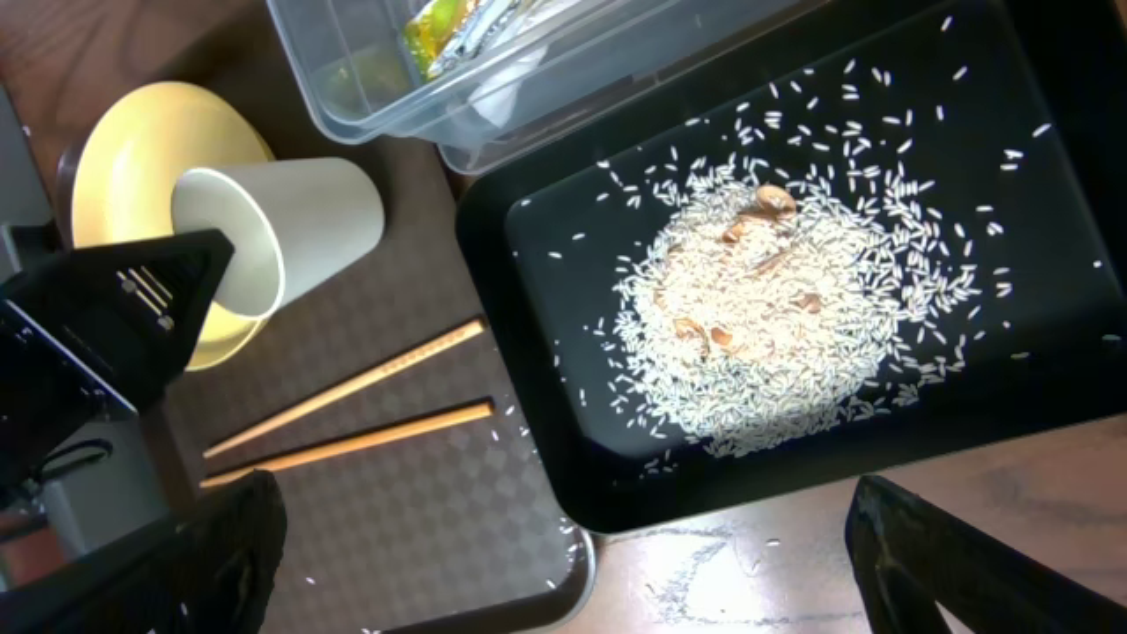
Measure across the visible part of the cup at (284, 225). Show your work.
Actual span ≈ 6.4 cm
Endpoints: (248, 164), (318, 282)
Apparent span = √((318 - 248)² + (282 - 164)²) = 137 px
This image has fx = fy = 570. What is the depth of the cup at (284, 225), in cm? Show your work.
Distance = focal length · actual span / apparent span = 570 · 6.4 / 137 = 26.6 cm
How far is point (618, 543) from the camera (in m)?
0.32
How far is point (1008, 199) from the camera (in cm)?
24.5
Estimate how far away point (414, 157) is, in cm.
33.0
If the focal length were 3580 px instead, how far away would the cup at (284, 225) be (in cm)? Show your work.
Distance = focal length · actual span / apparent span = 3580 · 6.4 / 137 = 167.2 cm
